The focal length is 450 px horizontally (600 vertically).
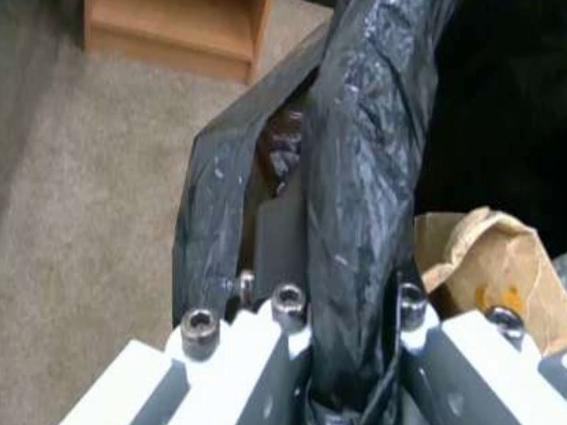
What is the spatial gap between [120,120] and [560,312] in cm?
89.9

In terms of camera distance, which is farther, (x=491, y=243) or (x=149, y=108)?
(x=149, y=108)

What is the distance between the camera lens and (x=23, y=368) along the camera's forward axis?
630 mm

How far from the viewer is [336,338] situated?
8.6cm

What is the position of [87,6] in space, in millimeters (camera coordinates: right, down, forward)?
(-415, -328, 922)

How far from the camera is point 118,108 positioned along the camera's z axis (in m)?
0.921

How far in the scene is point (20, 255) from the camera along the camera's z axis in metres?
0.705

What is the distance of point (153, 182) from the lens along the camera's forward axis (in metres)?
0.861

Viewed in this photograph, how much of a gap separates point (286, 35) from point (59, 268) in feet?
2.580

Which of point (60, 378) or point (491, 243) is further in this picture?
point (60, 378)

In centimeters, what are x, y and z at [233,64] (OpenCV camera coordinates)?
(-12.0, -26.9, 105.9)

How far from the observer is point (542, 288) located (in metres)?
0.131

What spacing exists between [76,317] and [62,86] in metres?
0.404

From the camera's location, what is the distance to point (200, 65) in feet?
3.445

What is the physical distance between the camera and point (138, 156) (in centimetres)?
87.7

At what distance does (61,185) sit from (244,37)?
50.2 cm

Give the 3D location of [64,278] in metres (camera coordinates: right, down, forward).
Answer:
(-0.353, 0.080, 0.711)

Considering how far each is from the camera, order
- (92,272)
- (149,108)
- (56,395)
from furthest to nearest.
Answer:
1. (149,108)
2. (92,272)
3. (56,395)

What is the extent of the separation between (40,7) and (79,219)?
46.6cm

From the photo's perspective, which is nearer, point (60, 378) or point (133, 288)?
point (60, 378)

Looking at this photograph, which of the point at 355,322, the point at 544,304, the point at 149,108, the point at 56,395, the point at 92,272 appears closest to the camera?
the point at 355,322

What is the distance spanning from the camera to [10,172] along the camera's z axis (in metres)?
0.768

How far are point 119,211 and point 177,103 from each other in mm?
265
